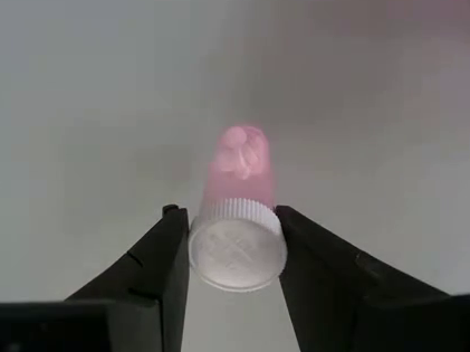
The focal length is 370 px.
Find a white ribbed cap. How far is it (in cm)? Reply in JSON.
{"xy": [236, 243], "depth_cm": 9.0}
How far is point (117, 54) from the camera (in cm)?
15.3
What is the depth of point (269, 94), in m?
0.156
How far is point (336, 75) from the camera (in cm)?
15.4
